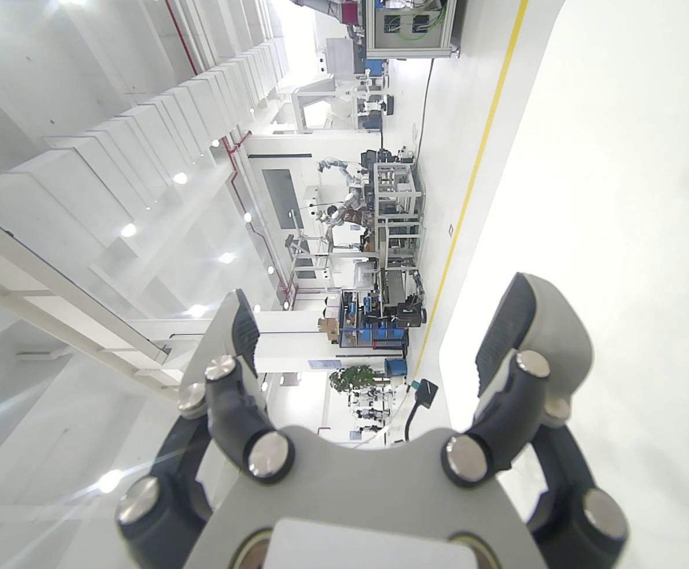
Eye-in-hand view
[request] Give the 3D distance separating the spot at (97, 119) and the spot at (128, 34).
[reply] 1.41 m
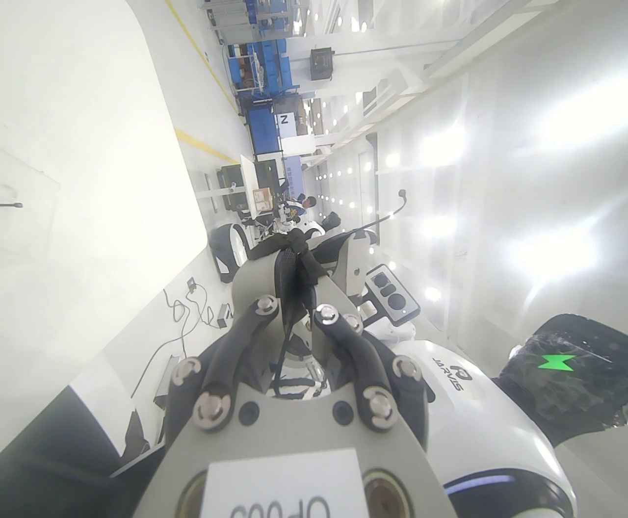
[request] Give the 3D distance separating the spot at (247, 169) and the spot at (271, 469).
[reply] 2.25 m
